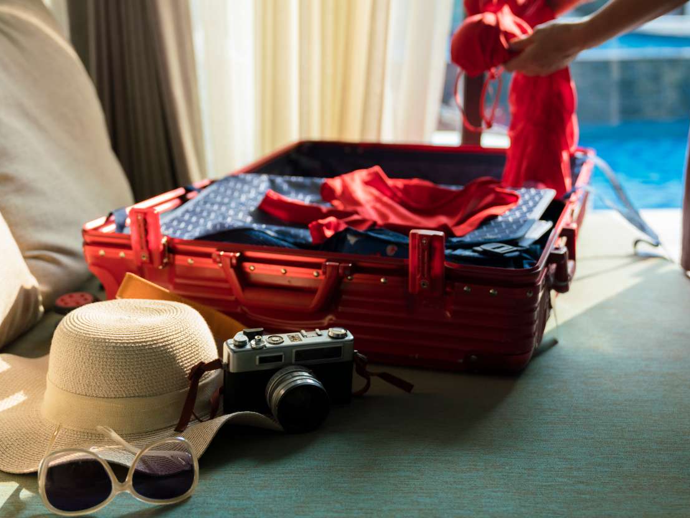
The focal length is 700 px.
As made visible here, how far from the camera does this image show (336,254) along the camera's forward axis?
3.18 ft

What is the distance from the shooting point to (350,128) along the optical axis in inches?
72.3

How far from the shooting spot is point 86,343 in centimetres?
75

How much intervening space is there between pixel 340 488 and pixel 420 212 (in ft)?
1.95

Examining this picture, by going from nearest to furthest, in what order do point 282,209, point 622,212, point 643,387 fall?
1. point 643,387
2. point 282,209
3. point 622,212

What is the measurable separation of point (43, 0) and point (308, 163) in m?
0.68

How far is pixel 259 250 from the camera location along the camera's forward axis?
3.28 feet

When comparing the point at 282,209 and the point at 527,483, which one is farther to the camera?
the point at 282,209

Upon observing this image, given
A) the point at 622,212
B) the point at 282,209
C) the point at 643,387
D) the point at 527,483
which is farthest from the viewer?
the point at 622,212

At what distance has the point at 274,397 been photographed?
2.57 feet

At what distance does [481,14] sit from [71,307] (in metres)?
0.90

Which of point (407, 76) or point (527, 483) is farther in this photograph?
point (407, 76)

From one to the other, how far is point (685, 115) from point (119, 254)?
504 cm

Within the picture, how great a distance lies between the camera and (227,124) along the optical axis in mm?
1850

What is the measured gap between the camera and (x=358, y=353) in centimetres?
91

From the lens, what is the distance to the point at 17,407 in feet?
2.70

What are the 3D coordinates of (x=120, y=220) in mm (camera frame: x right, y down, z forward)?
(-364, -63, 1124)

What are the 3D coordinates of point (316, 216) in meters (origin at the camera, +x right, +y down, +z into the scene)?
(-0.05, -0.07, 1.18)

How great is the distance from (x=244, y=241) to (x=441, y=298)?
12.5 inches

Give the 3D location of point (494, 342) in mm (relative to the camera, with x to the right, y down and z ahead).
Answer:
(197, 110, 943)

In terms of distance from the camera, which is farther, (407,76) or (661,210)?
(661,210)

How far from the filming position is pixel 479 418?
87cm

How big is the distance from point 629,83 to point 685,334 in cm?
438
